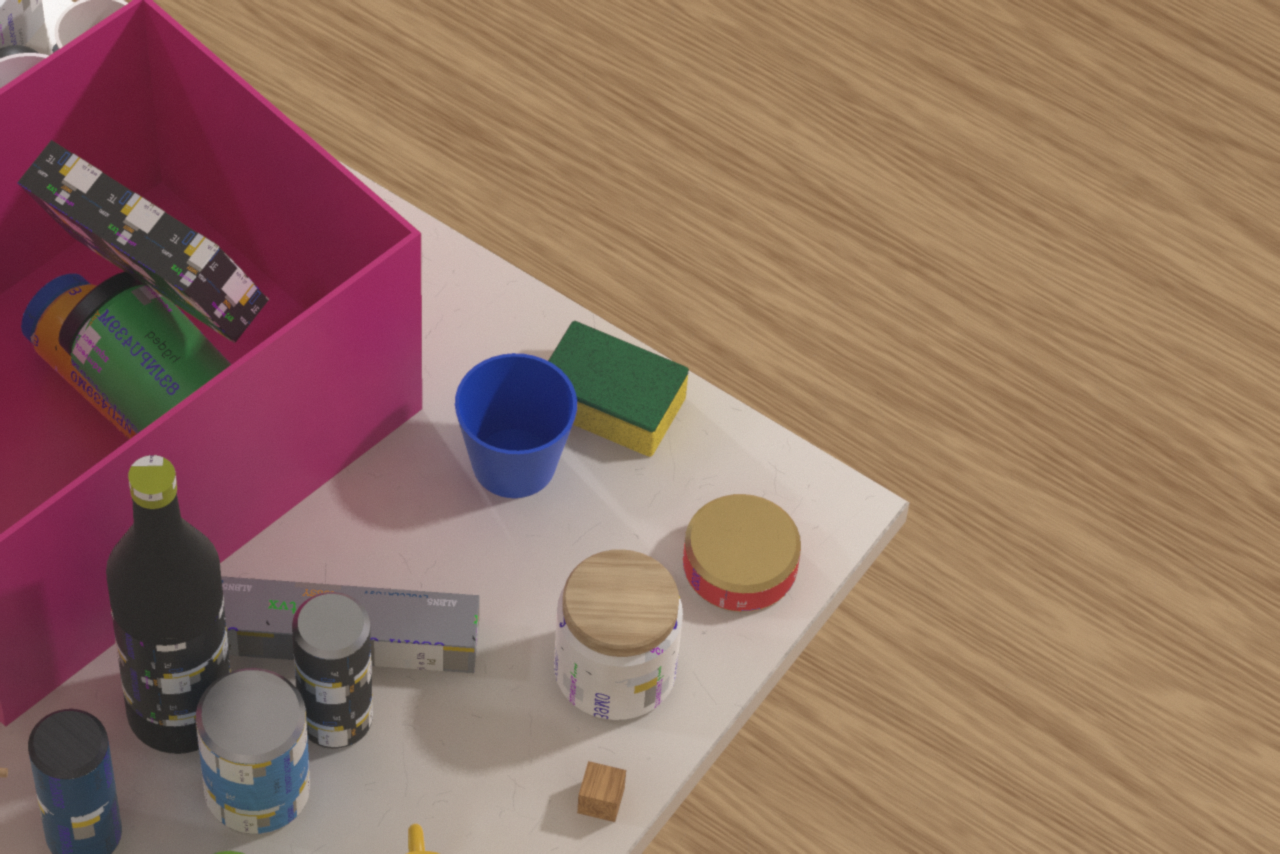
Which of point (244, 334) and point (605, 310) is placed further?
point (605, 310)

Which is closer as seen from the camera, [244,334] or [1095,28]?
[244,334]

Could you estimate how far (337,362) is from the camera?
8.356 ft

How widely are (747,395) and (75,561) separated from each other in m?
1.209

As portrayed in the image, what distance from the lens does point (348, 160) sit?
12.100 ft

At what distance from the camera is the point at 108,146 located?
2.714 meters

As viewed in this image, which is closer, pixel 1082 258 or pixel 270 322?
pixel 270 322

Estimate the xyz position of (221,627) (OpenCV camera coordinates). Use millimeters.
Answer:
(-285, 136, 2433)

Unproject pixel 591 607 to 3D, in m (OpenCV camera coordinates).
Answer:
(-0.034, 0.126, 2.488)

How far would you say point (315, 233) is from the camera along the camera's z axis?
2640 mm

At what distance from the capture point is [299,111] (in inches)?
146.50

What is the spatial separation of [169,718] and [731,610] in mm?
418

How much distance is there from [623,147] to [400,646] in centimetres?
126.1

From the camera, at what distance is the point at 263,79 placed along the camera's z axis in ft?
12.279

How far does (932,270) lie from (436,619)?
1.215m

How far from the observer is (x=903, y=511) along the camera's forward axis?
2.671 m

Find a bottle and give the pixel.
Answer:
[165,612]

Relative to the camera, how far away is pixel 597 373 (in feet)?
8.776
